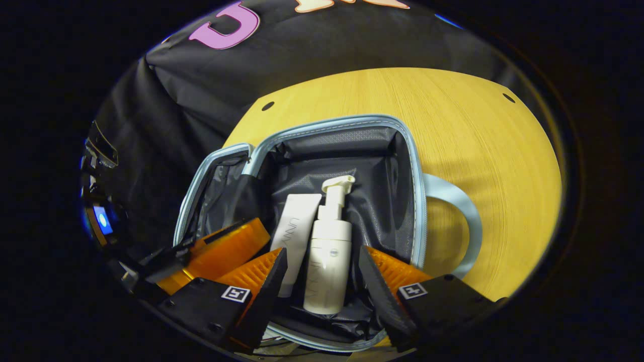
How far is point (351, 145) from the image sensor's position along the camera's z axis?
210 millimetres

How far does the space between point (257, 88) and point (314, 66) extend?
10.01 inches

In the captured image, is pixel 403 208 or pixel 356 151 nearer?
pixel 403 208

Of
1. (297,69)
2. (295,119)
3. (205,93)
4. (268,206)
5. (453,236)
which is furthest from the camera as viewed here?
(205,93)

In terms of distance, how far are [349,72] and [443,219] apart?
558 millimetres

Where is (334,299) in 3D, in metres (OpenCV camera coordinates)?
(0.013, 0.132, 0.124)

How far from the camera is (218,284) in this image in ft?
0.194

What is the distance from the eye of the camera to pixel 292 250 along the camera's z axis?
18.1cm

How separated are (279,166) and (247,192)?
8.4 centimetres

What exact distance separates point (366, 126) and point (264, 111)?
1.431 feet

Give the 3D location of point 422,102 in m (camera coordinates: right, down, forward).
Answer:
(0.215, -0.202, 0.250)

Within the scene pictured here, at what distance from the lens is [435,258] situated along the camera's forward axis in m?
0.141

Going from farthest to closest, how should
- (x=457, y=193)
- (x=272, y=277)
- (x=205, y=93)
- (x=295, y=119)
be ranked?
1. (x=205, y=93)
2. (x=295, y=119)
3. (x=457, y=193)
4. (x=272, y=277)

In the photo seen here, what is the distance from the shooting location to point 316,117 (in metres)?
0.340

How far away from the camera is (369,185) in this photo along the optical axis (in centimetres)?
20.1

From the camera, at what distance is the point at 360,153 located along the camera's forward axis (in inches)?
8.53

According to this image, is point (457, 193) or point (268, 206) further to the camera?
point (268, 206)

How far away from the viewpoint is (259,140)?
394 millimetres

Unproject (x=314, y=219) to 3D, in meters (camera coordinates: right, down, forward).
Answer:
(-0.010, 0.050, 0.205)

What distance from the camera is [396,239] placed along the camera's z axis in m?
0.144

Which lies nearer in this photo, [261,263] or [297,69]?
[261,263]

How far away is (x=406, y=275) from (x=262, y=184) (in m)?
0.231

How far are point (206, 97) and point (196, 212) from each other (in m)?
0.640
